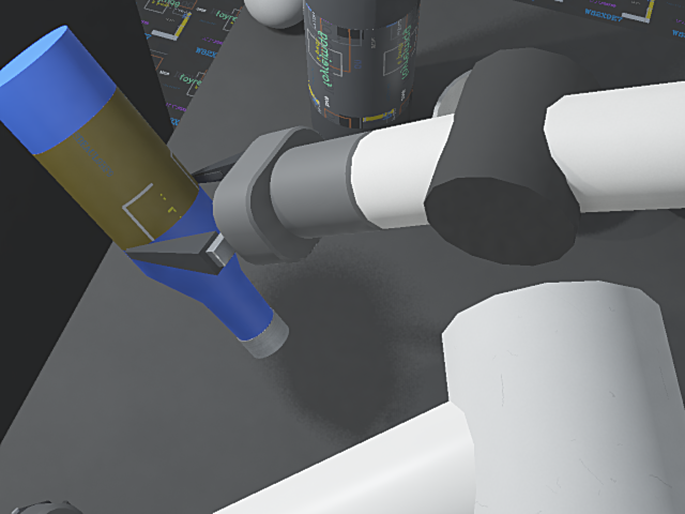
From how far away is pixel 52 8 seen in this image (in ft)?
2.963

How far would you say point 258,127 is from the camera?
30.51 inches

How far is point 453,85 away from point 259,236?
0.359 m

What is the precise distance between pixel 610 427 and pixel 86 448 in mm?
480

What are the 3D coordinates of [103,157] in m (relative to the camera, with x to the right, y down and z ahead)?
(-0.129, -0.053, 0.473)

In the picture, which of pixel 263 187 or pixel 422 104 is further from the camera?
pixel 422 104

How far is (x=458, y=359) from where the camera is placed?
0.924 ft

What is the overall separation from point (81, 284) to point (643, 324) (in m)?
0.985

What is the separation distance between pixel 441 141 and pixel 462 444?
130 millimetres

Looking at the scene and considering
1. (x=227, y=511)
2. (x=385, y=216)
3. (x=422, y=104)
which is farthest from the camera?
(x=422, y=104)

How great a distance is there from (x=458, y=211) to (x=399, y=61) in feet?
1.178

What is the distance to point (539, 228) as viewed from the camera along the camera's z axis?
32.5 cm

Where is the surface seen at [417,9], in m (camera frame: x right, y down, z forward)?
(0.055, -0.182, 0.644)

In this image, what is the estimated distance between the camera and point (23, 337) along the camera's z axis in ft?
3.427

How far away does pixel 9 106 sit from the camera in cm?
45.4

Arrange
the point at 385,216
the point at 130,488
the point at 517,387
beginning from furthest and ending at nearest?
1. the point at 130,488
2. the point at 385,216
3. the point at 517,387

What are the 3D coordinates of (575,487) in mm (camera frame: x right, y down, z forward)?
(63, 63, 239)

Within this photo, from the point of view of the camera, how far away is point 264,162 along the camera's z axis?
42.2 centimetres

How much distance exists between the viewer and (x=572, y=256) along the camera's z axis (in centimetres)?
70.9

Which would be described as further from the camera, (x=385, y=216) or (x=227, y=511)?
(x=385, y=216)

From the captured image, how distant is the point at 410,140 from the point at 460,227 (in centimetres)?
4.4

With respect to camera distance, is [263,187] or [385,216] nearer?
[385,216]

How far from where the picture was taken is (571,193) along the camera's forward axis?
31.7 cm
